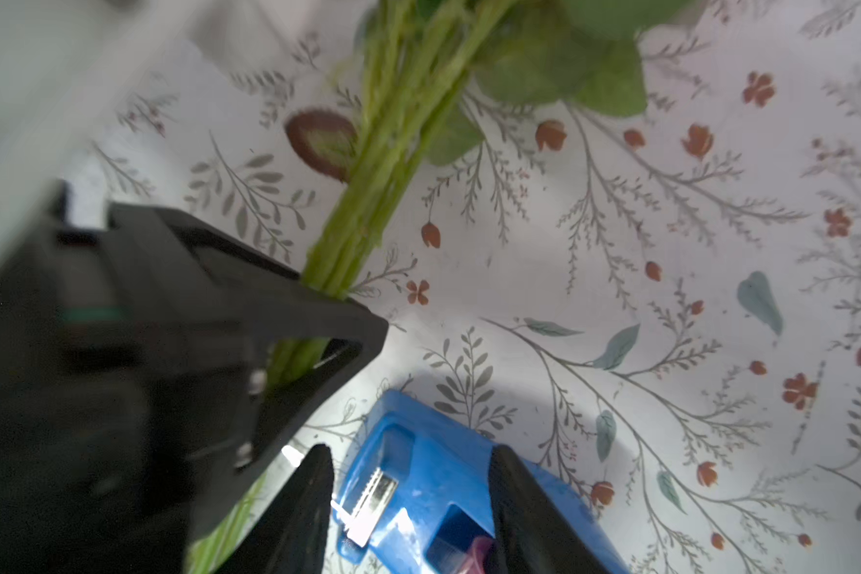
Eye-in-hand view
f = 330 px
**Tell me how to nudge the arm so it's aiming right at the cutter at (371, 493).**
16 mm to the left; 35 mm down

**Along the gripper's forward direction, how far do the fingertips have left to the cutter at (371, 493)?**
14 mm

